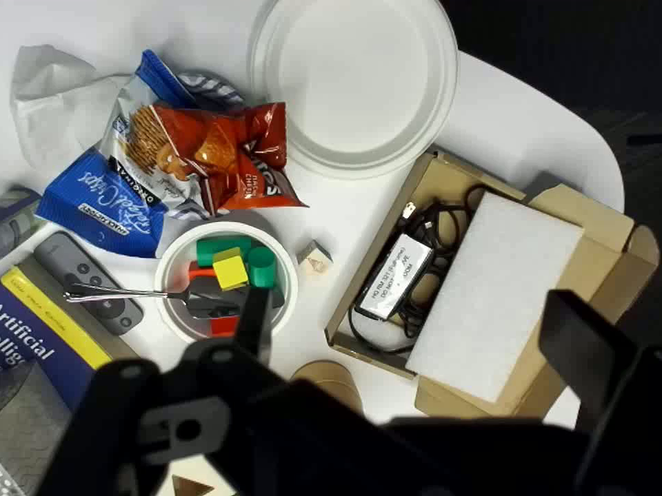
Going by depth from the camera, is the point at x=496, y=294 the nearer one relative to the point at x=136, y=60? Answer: no
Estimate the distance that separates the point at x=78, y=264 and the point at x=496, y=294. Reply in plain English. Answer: Around 48.0 cm.
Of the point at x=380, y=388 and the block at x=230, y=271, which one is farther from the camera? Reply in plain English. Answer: I think the point at x=380, y=388.
